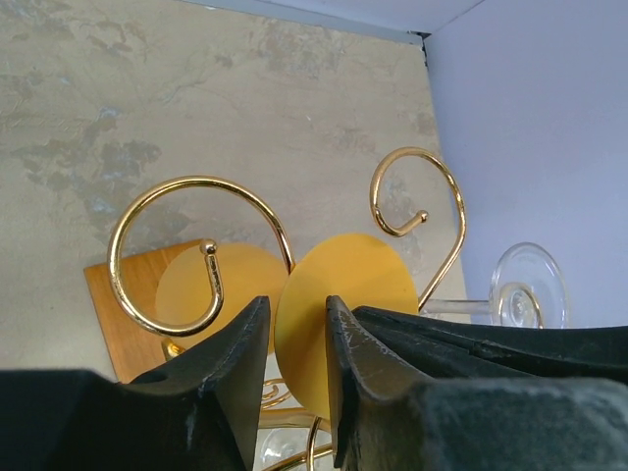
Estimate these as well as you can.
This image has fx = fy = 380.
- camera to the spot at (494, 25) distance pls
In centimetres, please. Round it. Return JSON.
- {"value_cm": 65}
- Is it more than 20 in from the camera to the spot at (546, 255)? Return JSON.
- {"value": true}
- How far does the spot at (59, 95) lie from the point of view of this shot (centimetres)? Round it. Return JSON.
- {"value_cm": 38}
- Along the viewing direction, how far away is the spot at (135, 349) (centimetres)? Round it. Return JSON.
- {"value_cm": 38}
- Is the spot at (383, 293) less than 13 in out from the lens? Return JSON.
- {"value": true}
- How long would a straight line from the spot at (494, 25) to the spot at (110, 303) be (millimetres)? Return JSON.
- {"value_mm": 717}
